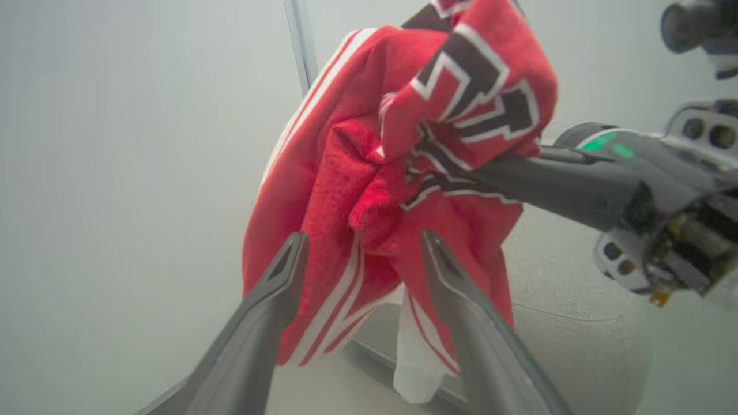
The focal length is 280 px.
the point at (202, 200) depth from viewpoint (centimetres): 60.2
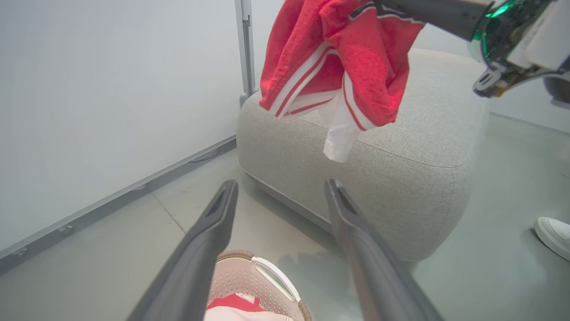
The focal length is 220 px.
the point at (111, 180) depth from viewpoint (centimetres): 61.2
